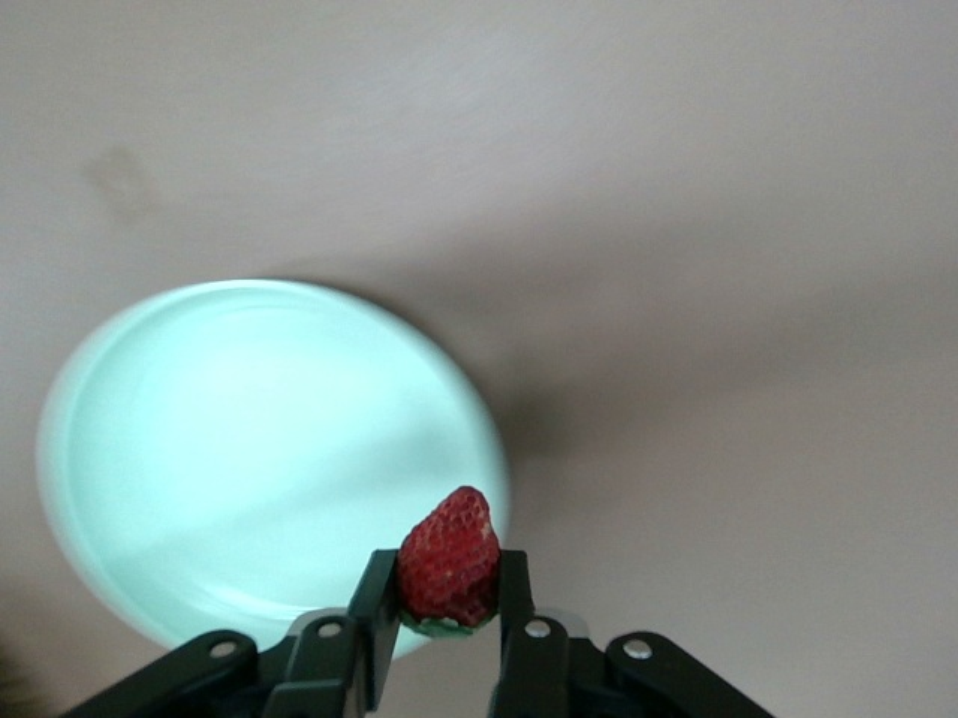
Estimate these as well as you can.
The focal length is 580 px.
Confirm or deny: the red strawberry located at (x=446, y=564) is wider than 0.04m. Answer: No
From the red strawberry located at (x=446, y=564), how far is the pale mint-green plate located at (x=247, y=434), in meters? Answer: ~0.164m
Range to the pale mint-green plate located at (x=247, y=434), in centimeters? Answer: ~27.1cm
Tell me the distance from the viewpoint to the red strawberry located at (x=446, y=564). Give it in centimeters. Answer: ~14.3cm
